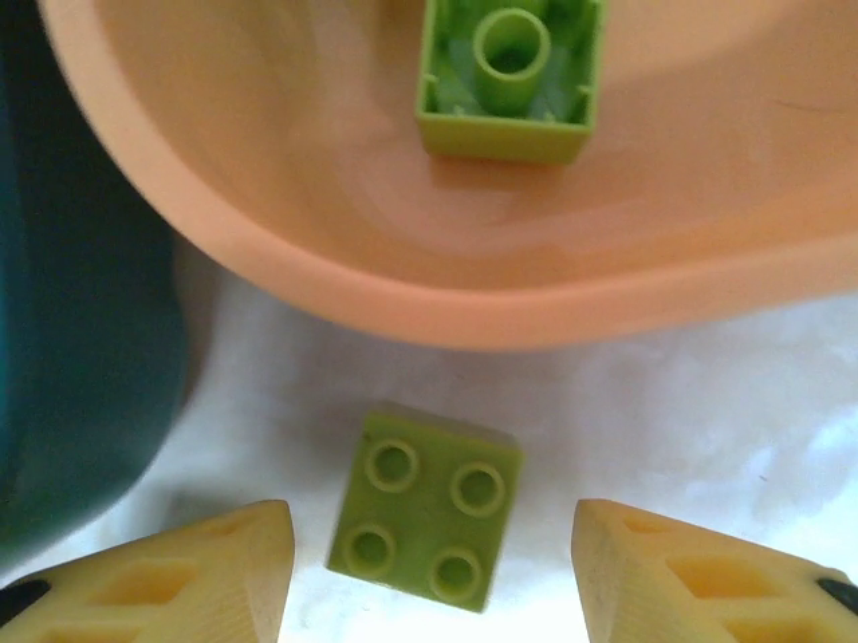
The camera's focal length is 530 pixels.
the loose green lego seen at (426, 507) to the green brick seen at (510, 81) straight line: 80mm
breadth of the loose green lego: 31mm
